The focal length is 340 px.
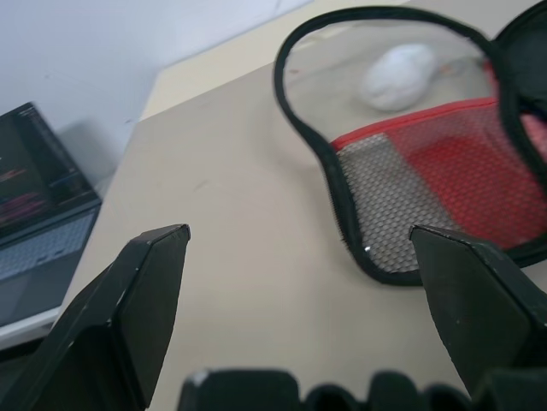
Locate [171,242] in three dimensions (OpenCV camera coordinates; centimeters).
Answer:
(-2.6, 0.9, 8.7)

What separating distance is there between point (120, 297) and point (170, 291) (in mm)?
24

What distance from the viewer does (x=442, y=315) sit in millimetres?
85

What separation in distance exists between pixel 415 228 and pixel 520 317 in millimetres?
46

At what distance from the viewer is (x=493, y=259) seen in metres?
0.071

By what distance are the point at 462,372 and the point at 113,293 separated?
0.077 meters

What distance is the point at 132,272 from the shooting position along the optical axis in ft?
0.218

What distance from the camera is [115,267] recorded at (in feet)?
0.225

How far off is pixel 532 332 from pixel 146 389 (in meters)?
0.074

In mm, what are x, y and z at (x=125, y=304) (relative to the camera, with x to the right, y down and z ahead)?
(-27, 17, 61)

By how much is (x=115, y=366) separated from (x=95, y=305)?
1.2 centimetres

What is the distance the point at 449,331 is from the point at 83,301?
81mm

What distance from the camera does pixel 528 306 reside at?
6.0cm

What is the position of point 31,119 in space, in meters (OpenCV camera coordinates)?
(-0.498, -0.185, 0.686)

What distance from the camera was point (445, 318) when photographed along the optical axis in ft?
0.275

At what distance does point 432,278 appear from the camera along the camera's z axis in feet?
0.299

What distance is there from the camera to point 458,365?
7.8 cm

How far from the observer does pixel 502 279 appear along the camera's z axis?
0.215 feet
